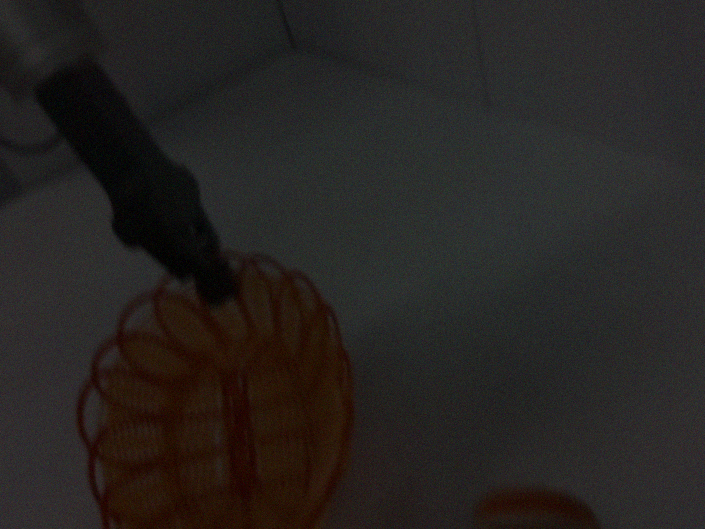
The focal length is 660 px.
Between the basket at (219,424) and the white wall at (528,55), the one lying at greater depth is the white wall.
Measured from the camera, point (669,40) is 43.5 centimeters away.
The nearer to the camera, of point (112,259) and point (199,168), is point (112,259).
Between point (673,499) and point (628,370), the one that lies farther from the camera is point (628,370).
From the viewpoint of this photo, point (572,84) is 52.6 centimeters away.
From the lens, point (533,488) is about 29.8 centimeters away.
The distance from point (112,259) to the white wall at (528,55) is 40.8 centimeters.
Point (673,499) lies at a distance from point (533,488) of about 6.5 centimeters.
